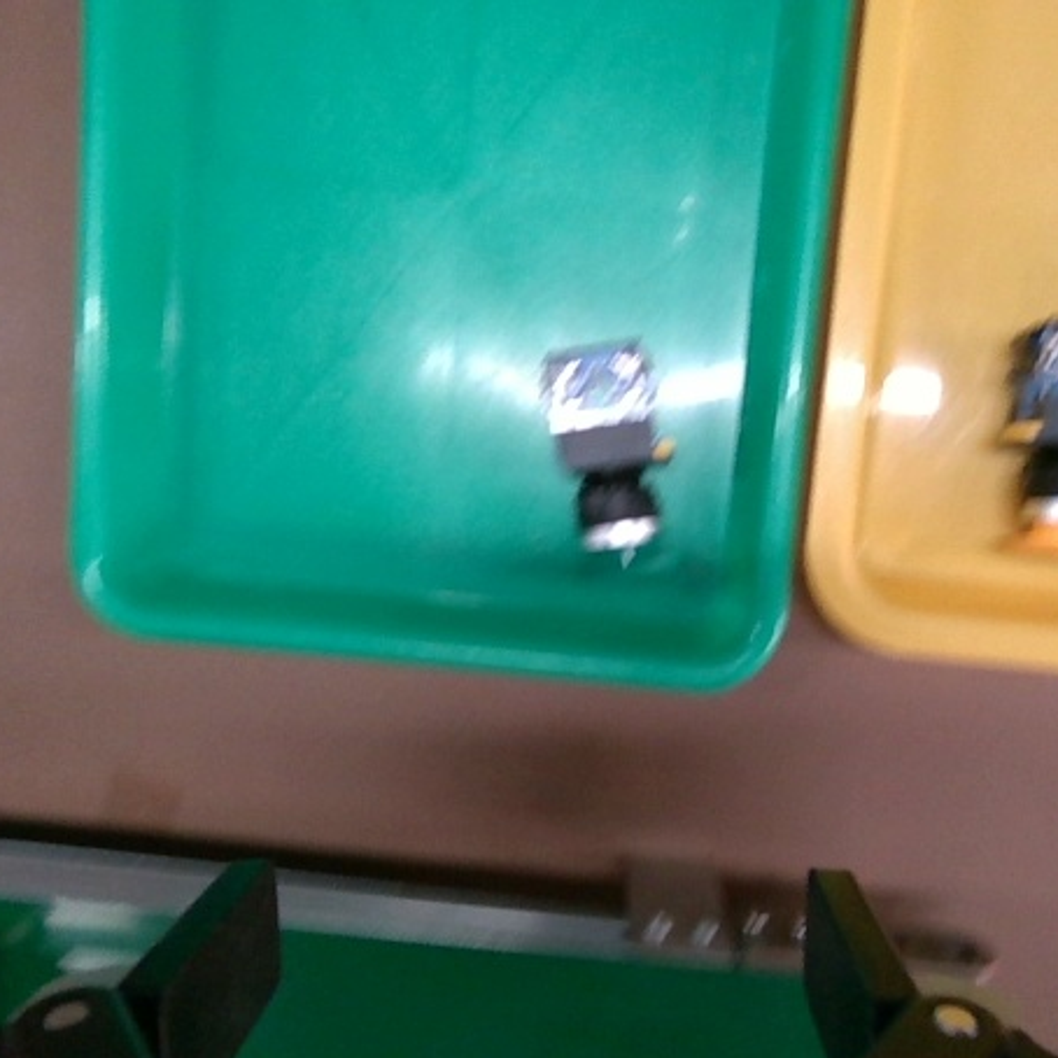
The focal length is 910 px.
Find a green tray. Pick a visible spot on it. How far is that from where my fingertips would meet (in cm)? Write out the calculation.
Where the fingertips would meet: pixel (549, 891), depth ~ 16.4 cm
Green tray: pixel (357, 208), depth ~ 32.2 cm
Ahead = object depth - fingertip depth = 32.2 - 16.4 = 15.8 cm
Right of the fingertips ~ -7.9 cm
Down from the fingertips ~ -18.7 cm
Total distance = sqrt(ahead**2 + right**2 + down**2) = sqrt(15.8**2 + (-7.9)**2 + (-18.7)**2) = 25.7 cm
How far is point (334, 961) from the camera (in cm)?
27.8
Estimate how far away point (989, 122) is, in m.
0.311
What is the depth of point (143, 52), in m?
0.306
